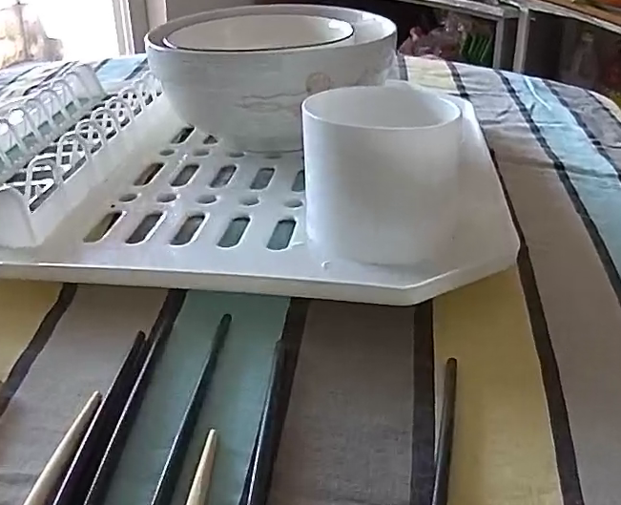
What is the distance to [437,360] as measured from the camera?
0.727 ft

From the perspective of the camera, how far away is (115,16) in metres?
1.435

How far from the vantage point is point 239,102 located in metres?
0.320

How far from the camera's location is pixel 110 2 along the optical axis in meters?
1.423

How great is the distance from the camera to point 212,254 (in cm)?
26.1

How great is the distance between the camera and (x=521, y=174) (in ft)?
1.225

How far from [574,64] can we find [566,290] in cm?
136.8

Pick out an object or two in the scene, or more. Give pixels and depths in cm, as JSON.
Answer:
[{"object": "white drying rack", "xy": [473, 255], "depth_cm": 24.9}, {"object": "white cylindrical cup", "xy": [382, 178], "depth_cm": 23.2}]

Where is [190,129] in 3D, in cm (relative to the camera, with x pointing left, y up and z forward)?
(8.4, 9.1, 41.6)

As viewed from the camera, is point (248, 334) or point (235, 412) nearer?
point (235, 412)

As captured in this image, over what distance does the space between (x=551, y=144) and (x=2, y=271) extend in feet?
1.264

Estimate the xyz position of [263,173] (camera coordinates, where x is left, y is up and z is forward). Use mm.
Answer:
(27, 48, 350)

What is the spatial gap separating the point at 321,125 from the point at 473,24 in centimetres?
123.7

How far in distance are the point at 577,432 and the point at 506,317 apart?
0.215 feet

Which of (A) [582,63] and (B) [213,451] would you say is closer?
(B) [213,451]

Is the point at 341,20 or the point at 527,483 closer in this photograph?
the point at 527,483

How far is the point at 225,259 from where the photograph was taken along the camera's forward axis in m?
0.257

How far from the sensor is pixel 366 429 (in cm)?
19.1
